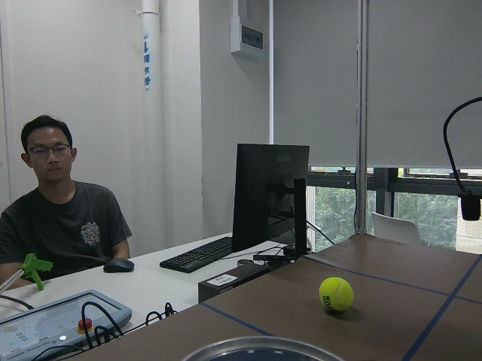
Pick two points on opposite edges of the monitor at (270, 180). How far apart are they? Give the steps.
Actual size: about 31.3 cm
Edge pixels: (268, 239), (272, 144)
Size in pixels = sqrt((272 - 268)^2 + (239 - 144)^2) = 95 px
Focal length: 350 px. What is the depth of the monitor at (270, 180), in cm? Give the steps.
Depth = focal length * actual size / size in pixels = 350 * 31.3 / 95 = 115.3 cm
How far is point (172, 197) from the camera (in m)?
2.545
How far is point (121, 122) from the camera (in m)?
2.494
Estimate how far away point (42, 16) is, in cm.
210.8
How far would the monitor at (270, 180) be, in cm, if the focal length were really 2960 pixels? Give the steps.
Depth = focal length * actual size / size in pixels = 2960 * 31.3 / 95 = 975.2 cm
